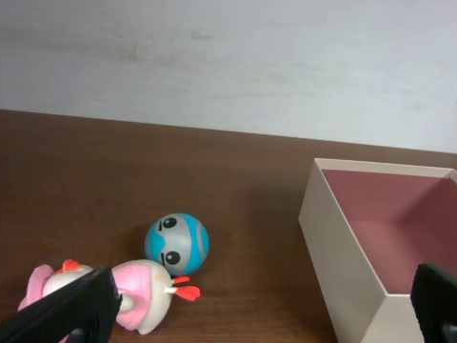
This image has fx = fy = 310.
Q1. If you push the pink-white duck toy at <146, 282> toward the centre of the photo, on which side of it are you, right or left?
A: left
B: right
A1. A

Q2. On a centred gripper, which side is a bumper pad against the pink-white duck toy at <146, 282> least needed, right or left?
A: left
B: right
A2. B

